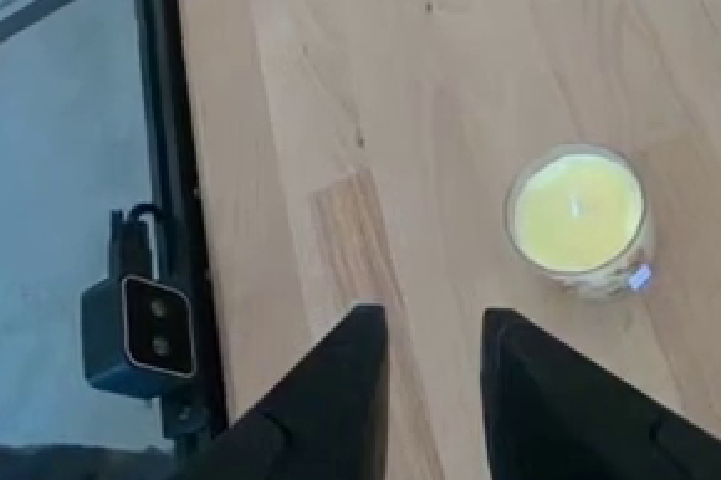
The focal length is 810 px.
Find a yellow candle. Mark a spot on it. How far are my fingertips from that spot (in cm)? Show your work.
Where the fingertips would meet: pixel (446, 341), depth ≈ 10.9 cm
Yellow candle: pixel (578, 200), depth ≈ 29.6 cm
Forward = object depth - fingertip depth = 29.6 - 10.9 = 18.7 cm
Right of the fingertips ≈ 6.6 cm
Down from the fingertips ≈ -2.0 cm
Straight-line distance = √(forward² + right² + down²) = √(18.7² + 6.6² + (-2.0)²) = 19.9 cm
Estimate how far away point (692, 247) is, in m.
0.31
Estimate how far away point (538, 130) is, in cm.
35.3
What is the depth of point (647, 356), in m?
0.30
